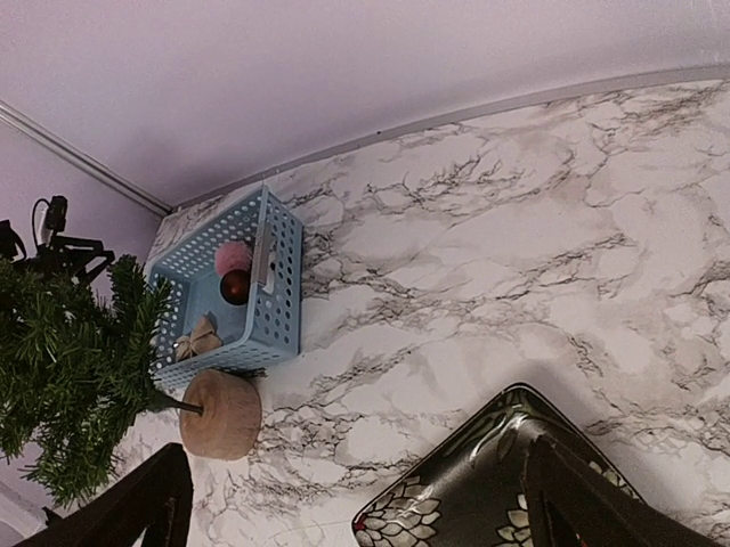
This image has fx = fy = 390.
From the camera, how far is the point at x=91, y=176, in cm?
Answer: 78.6 cm
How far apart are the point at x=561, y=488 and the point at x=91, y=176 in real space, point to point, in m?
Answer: 1.026 m
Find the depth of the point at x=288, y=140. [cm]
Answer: 60.4 cm
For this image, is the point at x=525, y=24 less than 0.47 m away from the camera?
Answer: Yes
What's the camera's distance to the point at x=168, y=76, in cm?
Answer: 49.6 cm
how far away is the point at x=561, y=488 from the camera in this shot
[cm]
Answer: 7.4 cm
